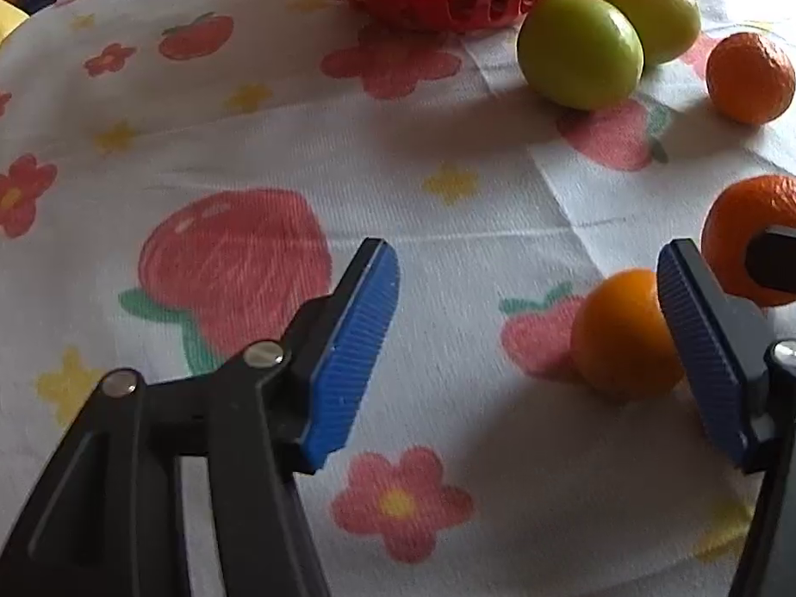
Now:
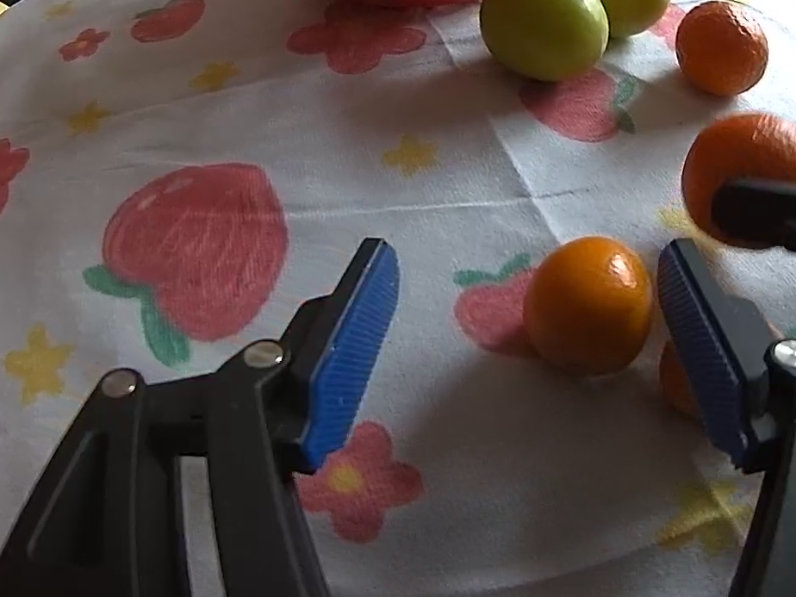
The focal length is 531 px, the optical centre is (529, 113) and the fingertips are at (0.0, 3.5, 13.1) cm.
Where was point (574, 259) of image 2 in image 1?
[618, 289]
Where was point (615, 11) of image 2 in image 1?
[648, 41]
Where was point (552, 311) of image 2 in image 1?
[598, 339]
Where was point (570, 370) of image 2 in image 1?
[614, 396]
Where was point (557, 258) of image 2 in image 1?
[604, 289]
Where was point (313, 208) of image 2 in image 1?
[355, 236]
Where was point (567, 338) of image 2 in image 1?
[612, 366]
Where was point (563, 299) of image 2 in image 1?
[607, 326]
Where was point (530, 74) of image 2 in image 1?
[565, 103]
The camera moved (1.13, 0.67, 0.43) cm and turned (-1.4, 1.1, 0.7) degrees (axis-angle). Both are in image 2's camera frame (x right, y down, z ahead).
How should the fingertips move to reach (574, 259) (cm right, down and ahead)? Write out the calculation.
In image 1: (618, 289)
Lens distortion: too large to triangulate
Depth by eye: about 13.2 cm
Right of the camera = (x - centre x) * depth / focal length = (574 - 529) * 13.2 / 531 = 1.1 cm
Down from the camera = (y - centre y) * depth / focal length = (259 - 113) * 13.2 / 531 = 3.6 cm
Offset = (right, down, depth) - fingertips = (1.1, 3.6, 13.2) - (0.0, 3.5, 13.1) = (1.1, 0.1, 0.1) cm
Between the fingers? yes
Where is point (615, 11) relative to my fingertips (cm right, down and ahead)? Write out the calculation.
In image 1: (648, 41)
Lens distortion: small
Corrected for the turn = (648, 41) rotated by (1.4, -1.1, -0.7) degrees = (637, 27)
Parallax in x = 637 - 615 = 22 px
Pixels from centre = 637 - 529 = 108 px
Depth = (focal length * move right - pixels from centre * move ahead) / parallax = (531 * 1.13 - 108 * 0.43) / 22 = (600.03 - 46.44) / 22 = 553.59 / 22 = 25.2 cm
Right of the camera = (x - centre x) * depth / focal length = (615 - 529) * 25.2 / 531 = 4.1 cm
Down from the camera = (y - centre y) * depth / focal length = (11 - 113) * 25.2 / 531 = -4.8 cm
Offset = (right, down, depth) - fingertips = (4.1, -4.8, 25.2) - (0.0, 3.5, 13.1) = (4.1, -8.3, 12.1) cm
Between the fingers? no
